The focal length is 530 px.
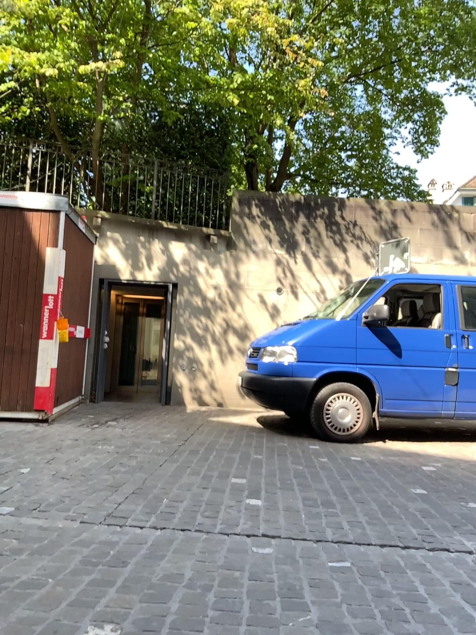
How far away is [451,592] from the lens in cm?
194

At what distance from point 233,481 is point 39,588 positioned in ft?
6.34

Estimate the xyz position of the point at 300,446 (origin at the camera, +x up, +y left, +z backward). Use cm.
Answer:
(-120, -56, -487)

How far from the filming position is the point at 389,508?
125 inches

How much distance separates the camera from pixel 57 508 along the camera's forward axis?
277 centimetres

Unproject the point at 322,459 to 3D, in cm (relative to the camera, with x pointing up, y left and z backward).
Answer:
(-119, -69, -441)

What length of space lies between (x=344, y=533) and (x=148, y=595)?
1.22 m

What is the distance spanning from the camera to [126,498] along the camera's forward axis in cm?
305

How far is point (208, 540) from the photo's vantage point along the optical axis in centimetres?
241

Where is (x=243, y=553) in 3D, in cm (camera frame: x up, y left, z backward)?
(-100, -2, -225)

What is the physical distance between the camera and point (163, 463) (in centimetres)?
398

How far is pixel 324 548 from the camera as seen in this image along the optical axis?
94.4 inches

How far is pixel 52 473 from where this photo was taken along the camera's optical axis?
3.50m

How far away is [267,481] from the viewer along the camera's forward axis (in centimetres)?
364
